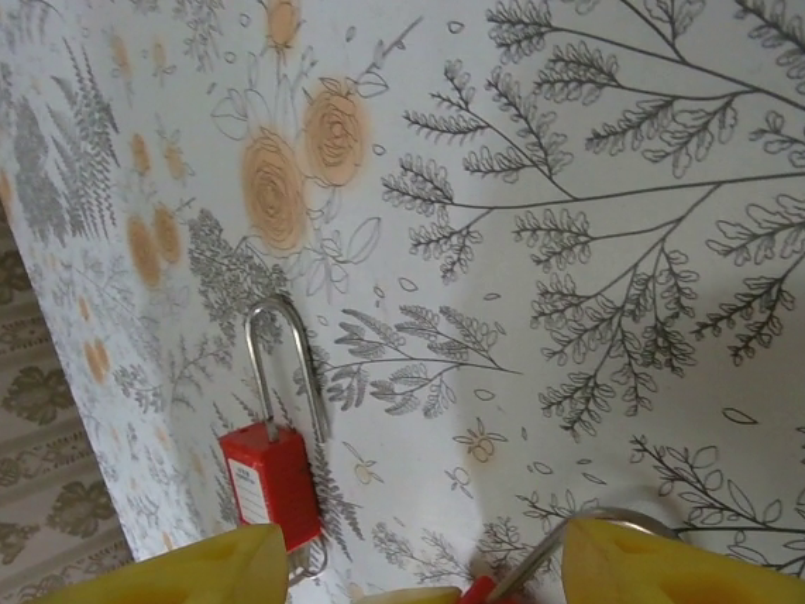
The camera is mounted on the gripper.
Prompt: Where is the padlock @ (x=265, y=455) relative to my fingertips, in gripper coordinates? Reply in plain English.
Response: The TCP reaches the padlock @ (x=265, y=455) after a tool-frame translation of 6.0cm left, 6.1cm down and 10.7cm forward.

